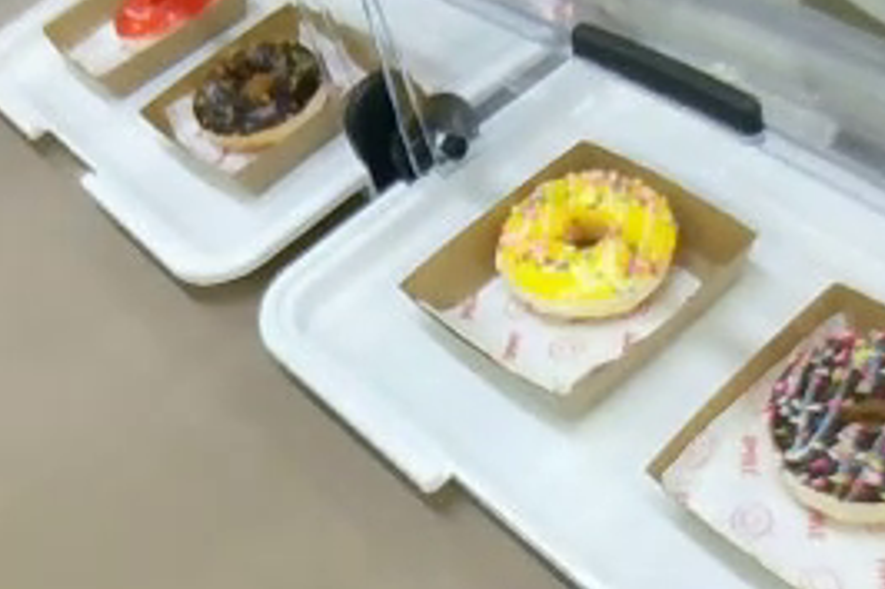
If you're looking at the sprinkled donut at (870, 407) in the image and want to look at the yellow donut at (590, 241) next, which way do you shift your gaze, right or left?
left
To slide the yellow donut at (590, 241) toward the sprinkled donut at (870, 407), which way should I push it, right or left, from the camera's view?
right
